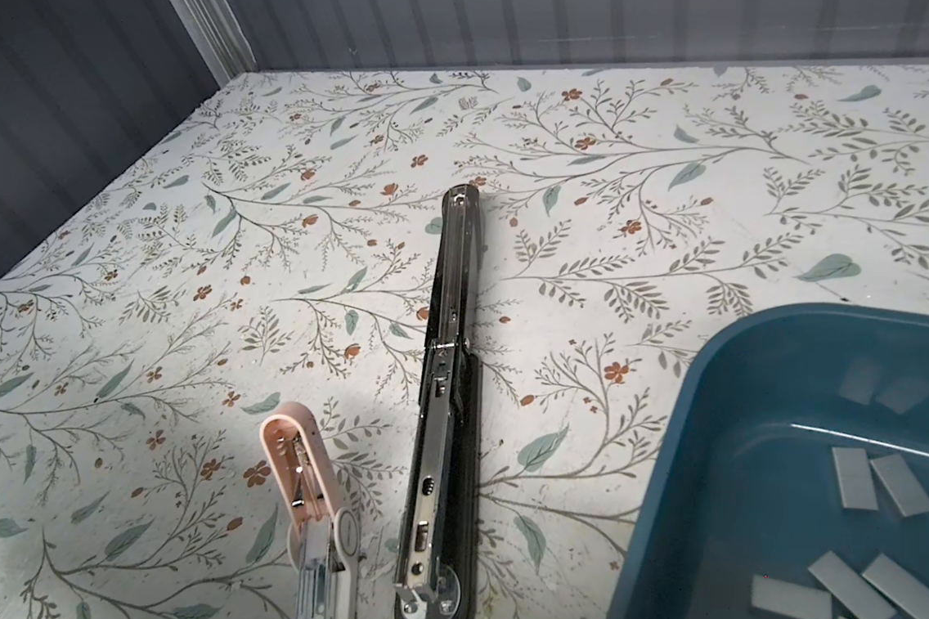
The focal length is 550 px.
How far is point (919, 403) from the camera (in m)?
0.222
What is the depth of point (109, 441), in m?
0.380
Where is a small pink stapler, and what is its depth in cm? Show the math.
Pixel: (323, 523)
Edges: (288, 539), (358, 528)
Size in pixels = √((358 − 288)² + (539 − 528)²) = 71 px
Real size ≈ 3.7 cm
Depth = focal length × real size ÷ size in pixels = 550 × 3.7 ÷ 71 = 28.7 cm
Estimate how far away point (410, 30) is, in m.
0.631
